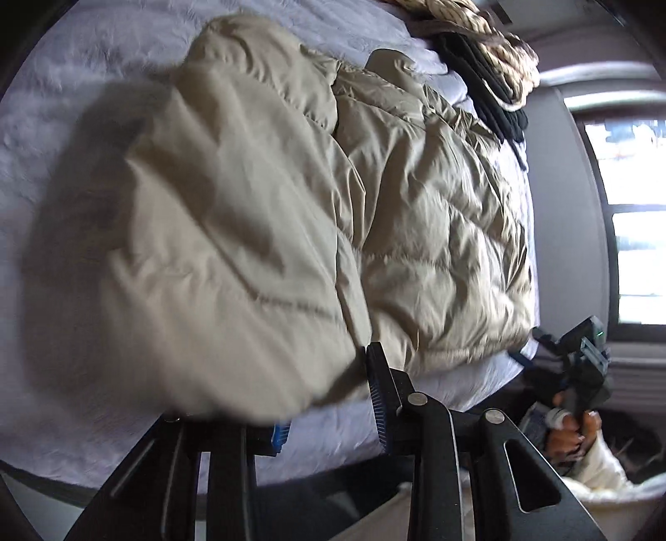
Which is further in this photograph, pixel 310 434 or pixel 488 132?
pixel 488 132

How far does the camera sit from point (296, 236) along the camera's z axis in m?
0.101

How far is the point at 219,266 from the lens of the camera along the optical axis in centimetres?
8.2

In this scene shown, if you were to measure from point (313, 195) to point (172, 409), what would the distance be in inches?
4.33

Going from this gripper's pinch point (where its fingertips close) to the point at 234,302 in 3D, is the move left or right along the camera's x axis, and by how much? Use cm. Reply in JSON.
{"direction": "left", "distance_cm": 3.3}

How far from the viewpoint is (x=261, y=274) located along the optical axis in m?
0.091

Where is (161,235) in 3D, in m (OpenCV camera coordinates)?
(-0.055, -0.015, 0.068)

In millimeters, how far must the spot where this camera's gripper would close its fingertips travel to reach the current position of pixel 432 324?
80

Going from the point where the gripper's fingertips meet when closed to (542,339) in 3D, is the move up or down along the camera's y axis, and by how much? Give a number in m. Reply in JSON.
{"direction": "down", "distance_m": 0.039}

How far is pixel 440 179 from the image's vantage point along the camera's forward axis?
0.175 metres

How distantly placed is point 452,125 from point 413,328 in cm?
26.8

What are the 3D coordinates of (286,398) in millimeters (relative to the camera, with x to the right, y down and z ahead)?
(-17, 40, 81)

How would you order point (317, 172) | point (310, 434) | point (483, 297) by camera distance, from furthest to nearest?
point (483, 297)
point (310, 434)
point (317, 172)

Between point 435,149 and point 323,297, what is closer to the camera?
point 323,297

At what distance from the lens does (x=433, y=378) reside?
0.792 ft

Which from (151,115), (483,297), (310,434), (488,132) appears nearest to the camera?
(151,115)

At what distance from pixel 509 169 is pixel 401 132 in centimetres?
61.5

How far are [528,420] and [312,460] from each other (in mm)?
1075

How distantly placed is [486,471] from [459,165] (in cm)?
22.2

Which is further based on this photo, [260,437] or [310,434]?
[310,434]

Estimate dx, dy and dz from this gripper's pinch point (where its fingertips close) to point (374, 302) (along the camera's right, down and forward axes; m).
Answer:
(0.024, -0.022, 0.028)

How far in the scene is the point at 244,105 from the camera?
88mm

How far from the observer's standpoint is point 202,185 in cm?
7.7

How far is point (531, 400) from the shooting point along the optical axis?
2.551 feet

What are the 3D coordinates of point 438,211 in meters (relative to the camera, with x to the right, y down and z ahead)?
(0.078, -0.053, 0.179)

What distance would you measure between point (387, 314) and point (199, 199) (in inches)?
4.93

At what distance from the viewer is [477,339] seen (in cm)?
21.1
